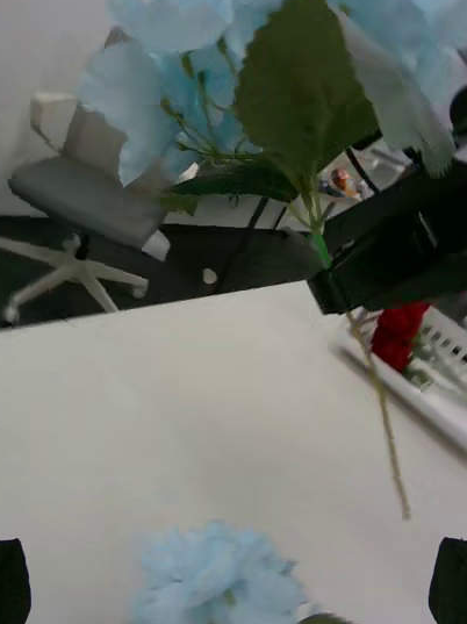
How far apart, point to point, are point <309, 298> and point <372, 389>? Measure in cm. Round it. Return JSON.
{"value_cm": 29}
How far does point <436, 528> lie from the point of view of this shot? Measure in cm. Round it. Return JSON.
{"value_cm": 58}
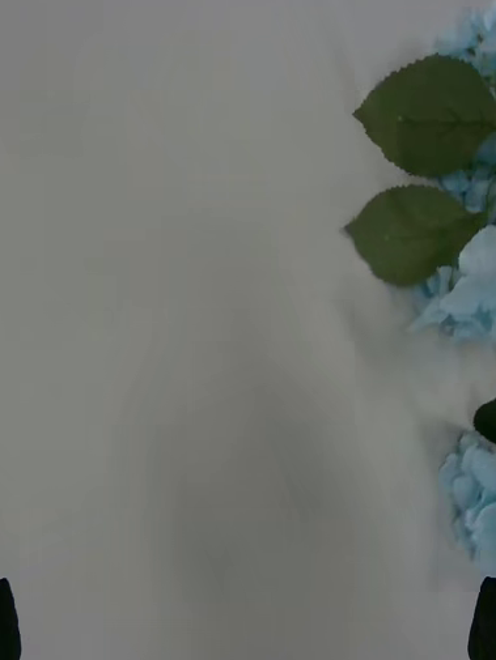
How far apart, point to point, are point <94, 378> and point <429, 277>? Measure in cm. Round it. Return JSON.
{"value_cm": 26}
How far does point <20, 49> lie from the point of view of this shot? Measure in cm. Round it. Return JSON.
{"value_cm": 30}
